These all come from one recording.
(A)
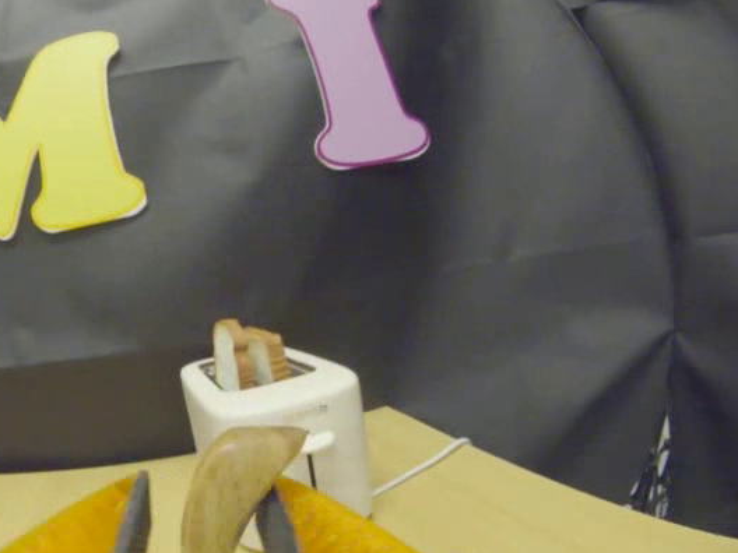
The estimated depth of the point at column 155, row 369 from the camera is 49.4 cm.
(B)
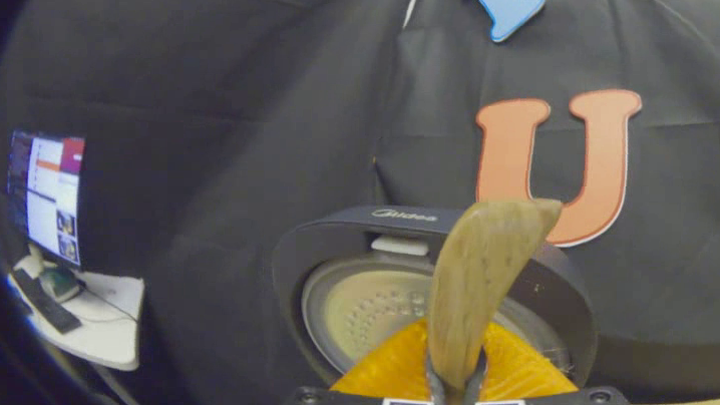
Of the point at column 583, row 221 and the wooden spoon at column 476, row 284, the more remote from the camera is the point at column 583, row 221.
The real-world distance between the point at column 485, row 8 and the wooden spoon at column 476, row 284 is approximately 87.8 cm.
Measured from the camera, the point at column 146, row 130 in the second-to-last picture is 48.0 cm away.
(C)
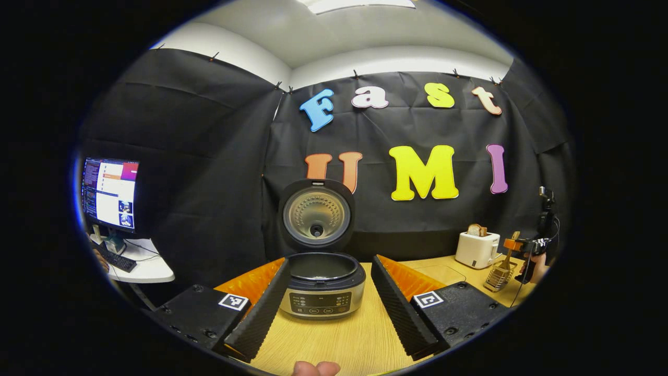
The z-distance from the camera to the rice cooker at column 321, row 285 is 26.0 cm.
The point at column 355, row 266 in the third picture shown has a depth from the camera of 35.0 cm.
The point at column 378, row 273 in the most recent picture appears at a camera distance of 11.9 cm.
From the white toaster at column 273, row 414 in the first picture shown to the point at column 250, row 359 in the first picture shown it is 10.2 cm.
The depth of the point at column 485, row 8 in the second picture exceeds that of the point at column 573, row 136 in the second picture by 20.5 cm.
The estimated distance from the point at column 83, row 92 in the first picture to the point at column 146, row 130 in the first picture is 11.2 cm.
